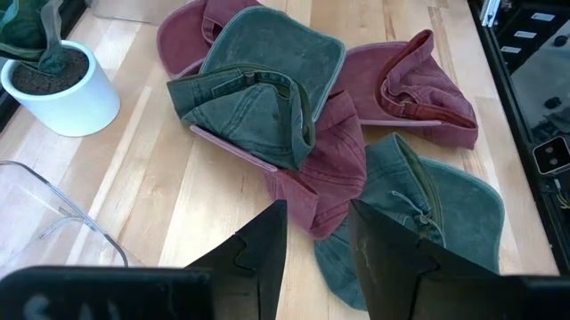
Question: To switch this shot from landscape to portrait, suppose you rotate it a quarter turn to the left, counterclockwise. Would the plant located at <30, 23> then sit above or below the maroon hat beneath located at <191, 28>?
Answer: below

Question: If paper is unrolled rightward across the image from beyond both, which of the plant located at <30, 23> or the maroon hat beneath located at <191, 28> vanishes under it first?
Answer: the plant

